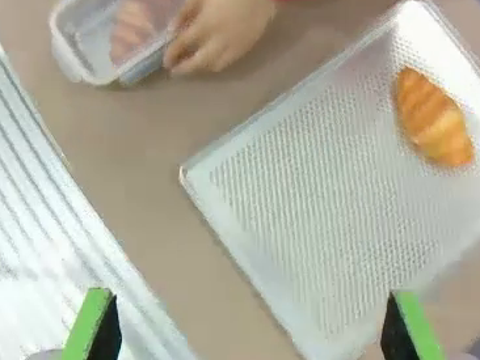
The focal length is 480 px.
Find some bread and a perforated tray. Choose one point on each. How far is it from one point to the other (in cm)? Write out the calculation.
Bread: at (432, 122), depth ≈ 54.6 cm
Perforated tray: at (333, 217), depth ≈ 57.2 cm
Difference in the image plane ≈ 16.6 cm
Depth difference = 57.2 − 54.6 = 2.6 cm
Distance = √(difference in the image plane² + depth difference²) = √(16.6² + 2.6²) = 16.8 cm
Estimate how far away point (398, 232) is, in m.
0.57
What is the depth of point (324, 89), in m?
0.59
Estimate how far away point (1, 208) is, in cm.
70.9
